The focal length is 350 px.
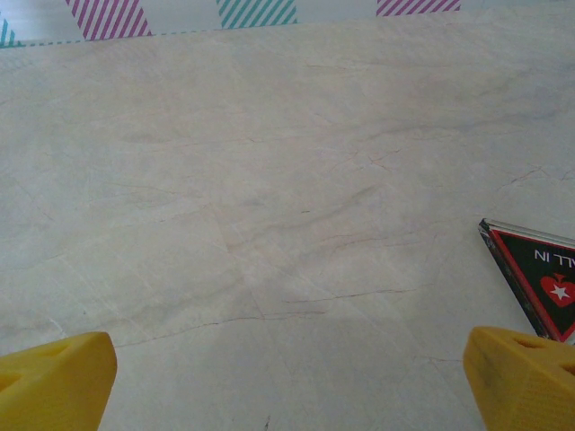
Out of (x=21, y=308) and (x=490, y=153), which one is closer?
(x=21, y=308)

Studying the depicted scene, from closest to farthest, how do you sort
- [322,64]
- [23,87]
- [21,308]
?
[21,308], [322,64], [23,87]

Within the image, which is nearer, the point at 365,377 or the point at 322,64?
the point at 365,377

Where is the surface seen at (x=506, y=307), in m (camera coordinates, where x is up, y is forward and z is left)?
(-0.043, 0.167, -0.106)

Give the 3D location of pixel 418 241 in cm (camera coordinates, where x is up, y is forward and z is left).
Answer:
(-1.3, 19.5, -7.5)

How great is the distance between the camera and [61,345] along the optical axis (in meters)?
0.084

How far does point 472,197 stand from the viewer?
0.692 ft

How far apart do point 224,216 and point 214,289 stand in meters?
0.049

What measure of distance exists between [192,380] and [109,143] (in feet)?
0.661

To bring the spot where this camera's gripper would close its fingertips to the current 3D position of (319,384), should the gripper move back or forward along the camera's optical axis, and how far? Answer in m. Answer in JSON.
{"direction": "forward", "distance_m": 0.060}

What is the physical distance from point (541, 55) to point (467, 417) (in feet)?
1.037

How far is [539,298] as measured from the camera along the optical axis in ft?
0.535

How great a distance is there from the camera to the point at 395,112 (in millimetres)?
270

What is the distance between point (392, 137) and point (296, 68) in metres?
0.127

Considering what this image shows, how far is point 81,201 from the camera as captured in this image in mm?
237

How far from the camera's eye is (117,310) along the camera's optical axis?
0.602 feet

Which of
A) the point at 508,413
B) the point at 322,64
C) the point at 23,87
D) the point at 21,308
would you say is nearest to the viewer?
the point at 508,413

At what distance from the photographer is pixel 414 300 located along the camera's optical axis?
17.3 centimetres

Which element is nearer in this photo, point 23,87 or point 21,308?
point 21,308

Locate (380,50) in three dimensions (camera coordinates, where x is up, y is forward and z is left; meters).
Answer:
(0.159, 0.335, -0.093)

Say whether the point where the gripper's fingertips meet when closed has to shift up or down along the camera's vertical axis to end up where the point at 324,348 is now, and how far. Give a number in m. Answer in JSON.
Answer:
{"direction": "down", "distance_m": 0.026}

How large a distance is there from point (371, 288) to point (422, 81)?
0.203 meters

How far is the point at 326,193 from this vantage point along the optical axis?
223 mm

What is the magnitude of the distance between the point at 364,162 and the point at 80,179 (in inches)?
7.92

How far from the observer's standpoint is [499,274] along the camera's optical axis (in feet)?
0.583

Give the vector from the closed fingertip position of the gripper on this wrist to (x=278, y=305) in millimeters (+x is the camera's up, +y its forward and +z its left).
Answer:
(-10, 85, 4)

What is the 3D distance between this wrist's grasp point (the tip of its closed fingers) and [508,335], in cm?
5.3
